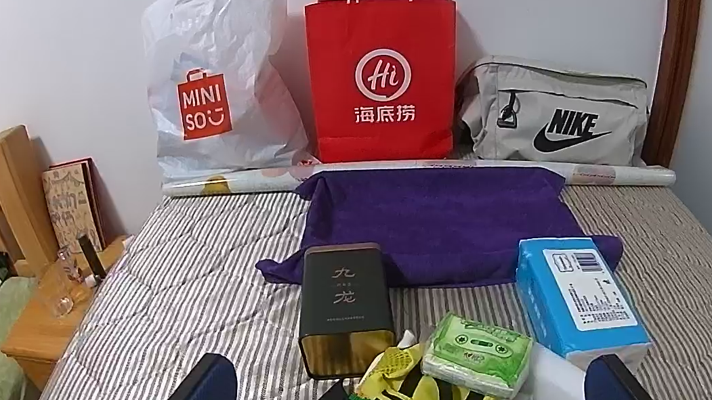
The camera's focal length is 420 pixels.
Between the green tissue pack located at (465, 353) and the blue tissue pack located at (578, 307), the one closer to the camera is the green tissue pack.
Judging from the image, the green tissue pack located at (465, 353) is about 7.8 cm long.
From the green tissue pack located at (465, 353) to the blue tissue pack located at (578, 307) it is 12.5 cm.
